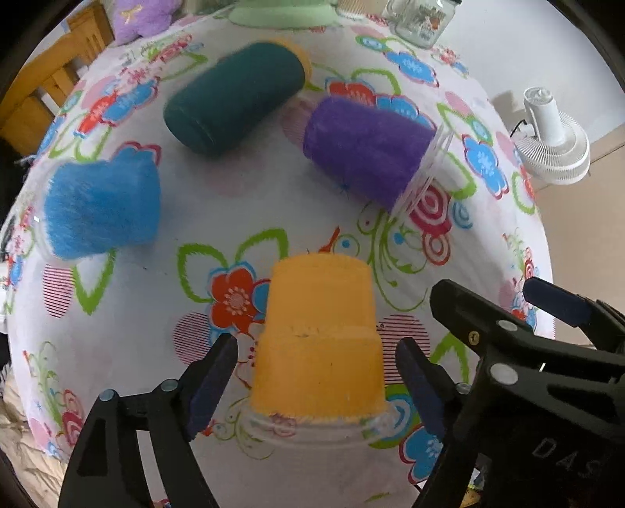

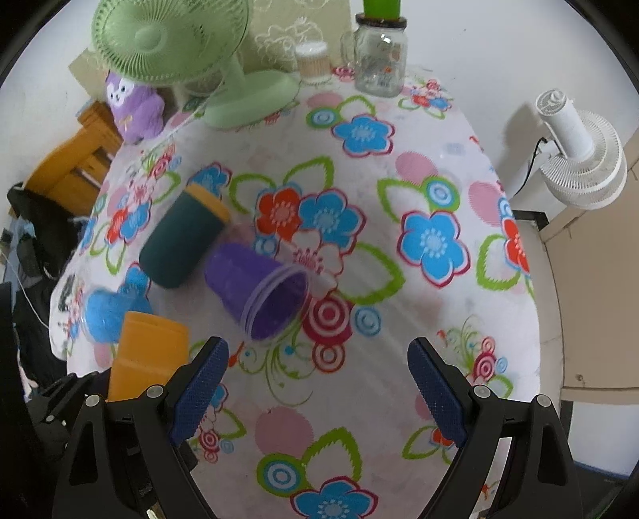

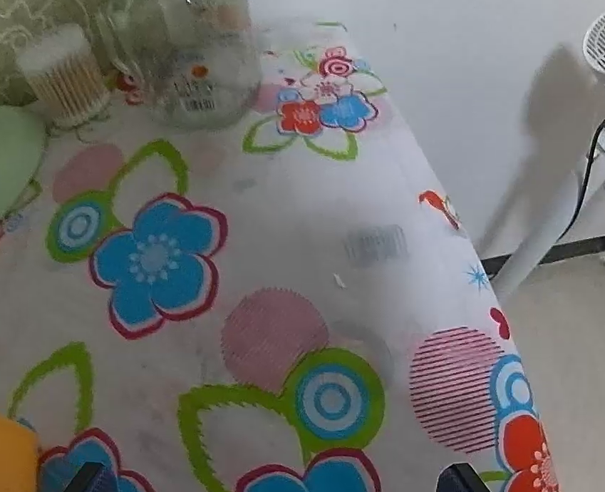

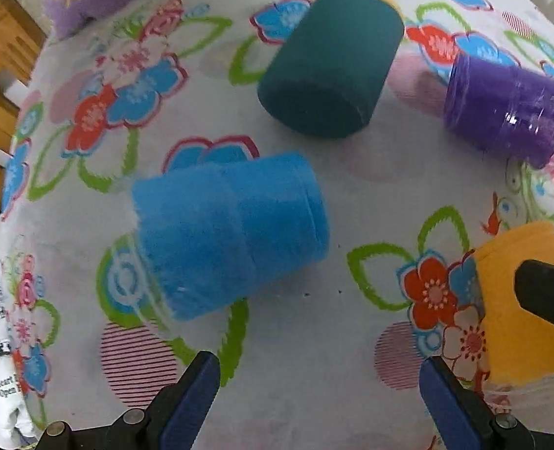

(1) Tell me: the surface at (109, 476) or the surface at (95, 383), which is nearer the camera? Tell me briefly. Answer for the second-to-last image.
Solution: The surface at (109, 476) is the nearer one.
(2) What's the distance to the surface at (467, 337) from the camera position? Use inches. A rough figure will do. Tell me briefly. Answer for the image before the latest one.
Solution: Maybe 8 in.
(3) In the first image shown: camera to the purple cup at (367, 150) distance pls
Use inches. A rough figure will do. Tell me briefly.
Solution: It's about 5 in away.
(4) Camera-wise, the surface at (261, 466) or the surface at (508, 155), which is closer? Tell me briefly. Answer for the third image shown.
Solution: Should be the surface at (261, 466).
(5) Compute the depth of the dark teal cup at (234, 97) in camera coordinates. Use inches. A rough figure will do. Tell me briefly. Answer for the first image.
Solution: It's roughly 5 in from the lens.
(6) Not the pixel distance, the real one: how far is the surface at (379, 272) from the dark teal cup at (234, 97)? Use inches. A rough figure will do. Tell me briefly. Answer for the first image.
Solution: 6 in or so.
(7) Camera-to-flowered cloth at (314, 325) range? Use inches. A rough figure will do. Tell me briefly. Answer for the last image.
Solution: About 6 in from the camera.
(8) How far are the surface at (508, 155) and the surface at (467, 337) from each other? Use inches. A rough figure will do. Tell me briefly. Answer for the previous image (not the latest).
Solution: Around 21 in, point to point.
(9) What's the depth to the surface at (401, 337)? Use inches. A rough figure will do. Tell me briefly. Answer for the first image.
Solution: It's roughly 6 in from the lens.
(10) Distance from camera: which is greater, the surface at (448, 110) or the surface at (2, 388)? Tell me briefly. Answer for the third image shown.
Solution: The surface at (448, 110) lies farther out.
